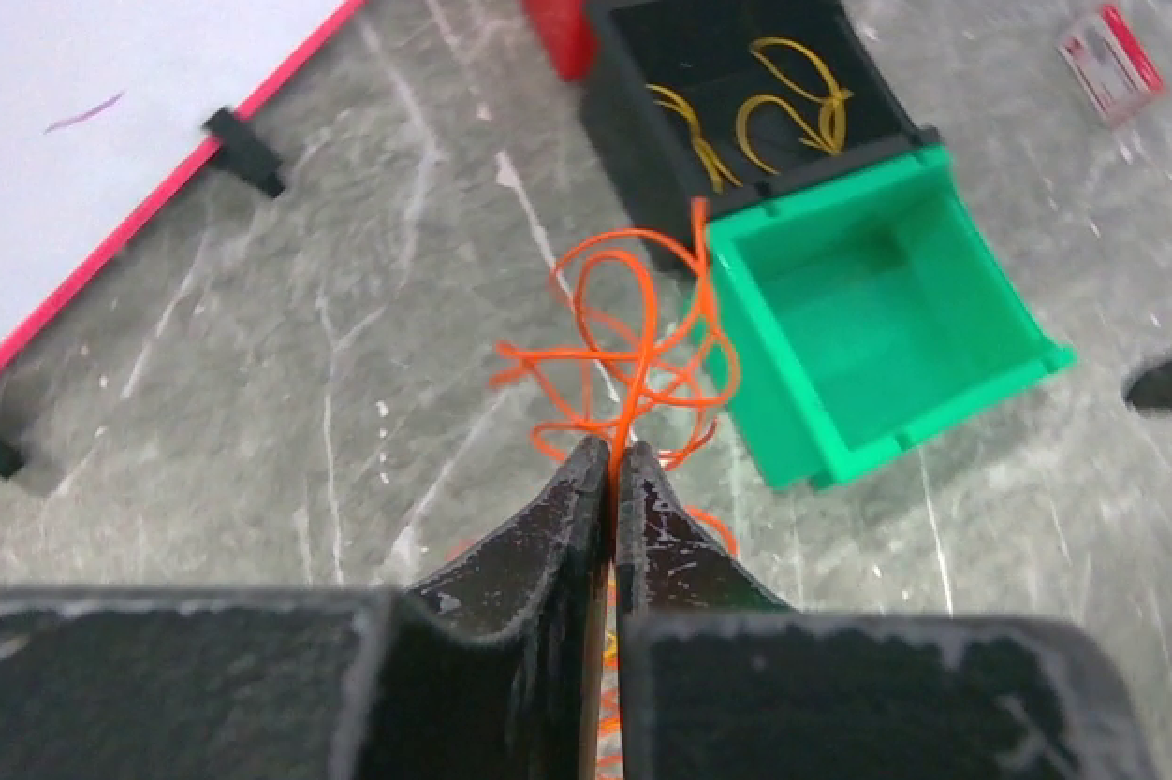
Q1. A case fits the adjoining green bin at x=888, y=337 snugly. Would there be room to spare if the small red-and-white box at x=1101, y=51 were put in it instead?
a: yes
b: no
A1. a: yes

Q2. If the robot must push one through a tight opening, which is the riskier choice, the adjoining green bin at x=888, y=337 or the small red-and-white box at x=1101, y=51?
a: the adjoining green bin
b: the small red-and-white box
A2. a: the adjoining green bin

